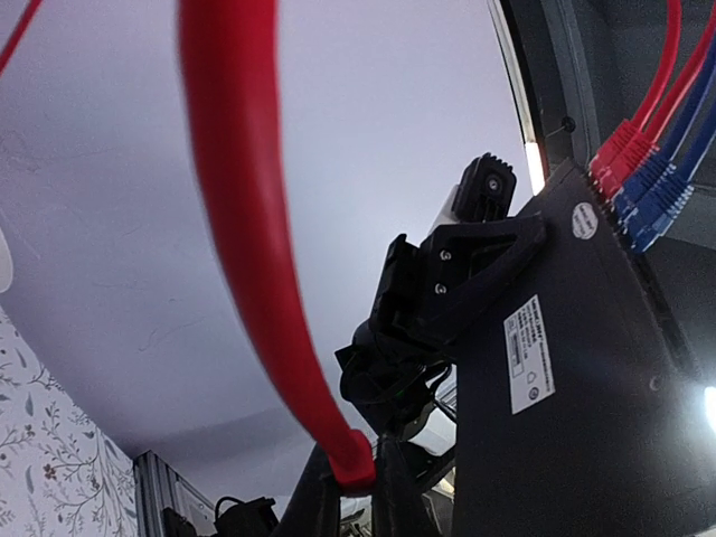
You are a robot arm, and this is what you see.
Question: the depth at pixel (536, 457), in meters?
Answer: 0.105 meters

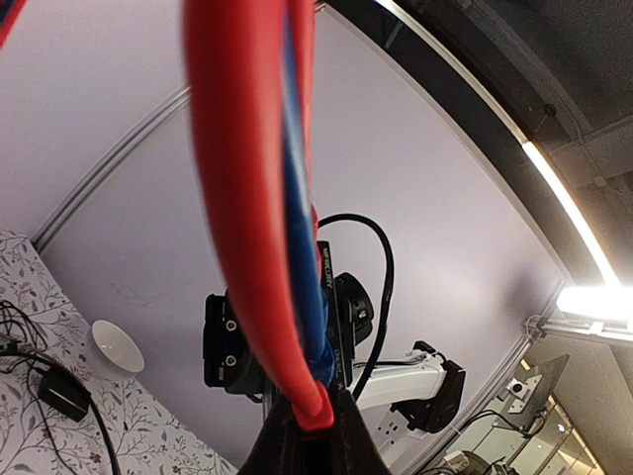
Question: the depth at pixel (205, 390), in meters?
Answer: 0.650 meters

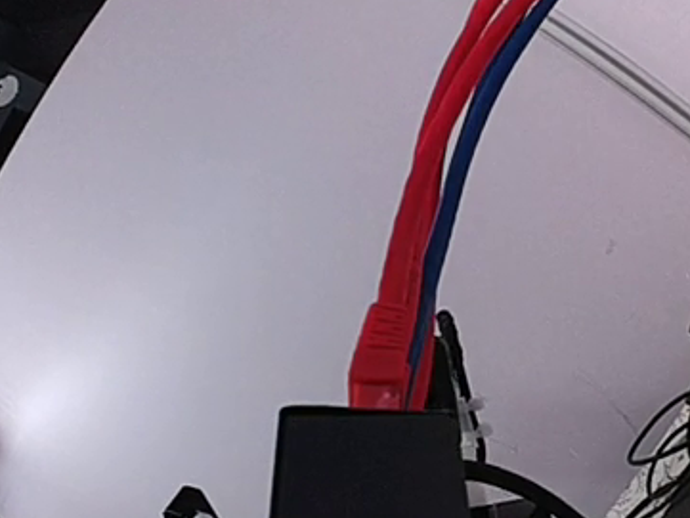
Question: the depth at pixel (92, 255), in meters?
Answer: 0.828 meters

